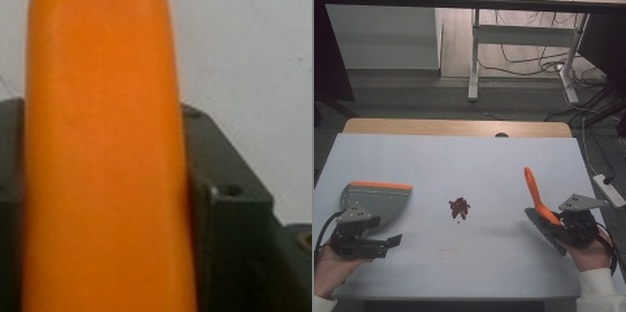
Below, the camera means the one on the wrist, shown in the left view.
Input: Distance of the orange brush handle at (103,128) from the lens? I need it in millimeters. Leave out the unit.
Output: 86
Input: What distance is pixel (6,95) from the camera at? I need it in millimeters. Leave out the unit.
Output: 197
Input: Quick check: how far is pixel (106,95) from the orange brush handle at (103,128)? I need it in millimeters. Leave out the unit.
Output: 5
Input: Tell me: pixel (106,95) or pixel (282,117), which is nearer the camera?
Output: pixel (106,95)
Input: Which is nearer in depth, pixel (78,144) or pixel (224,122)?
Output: pixel (78,144)
